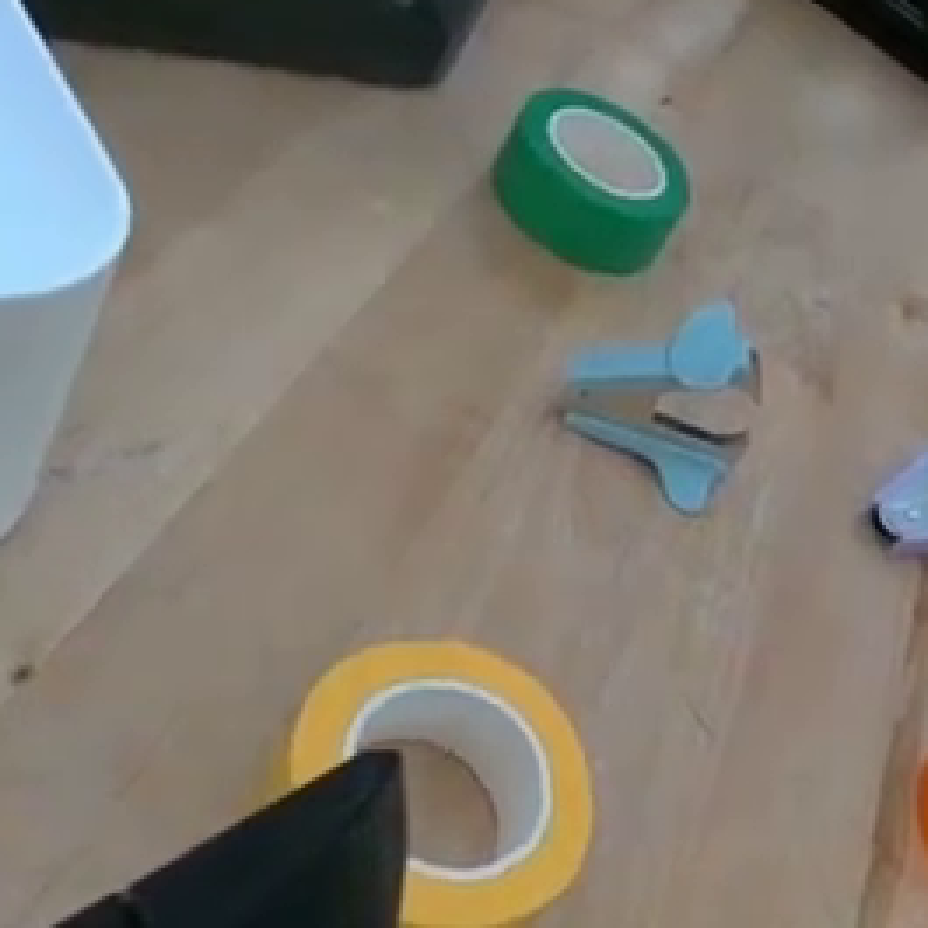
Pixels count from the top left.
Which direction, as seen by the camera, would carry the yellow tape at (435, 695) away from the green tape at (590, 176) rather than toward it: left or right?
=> left
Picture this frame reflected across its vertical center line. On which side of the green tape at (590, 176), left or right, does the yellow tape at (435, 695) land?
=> right
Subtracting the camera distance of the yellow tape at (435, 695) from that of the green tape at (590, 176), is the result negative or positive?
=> positive
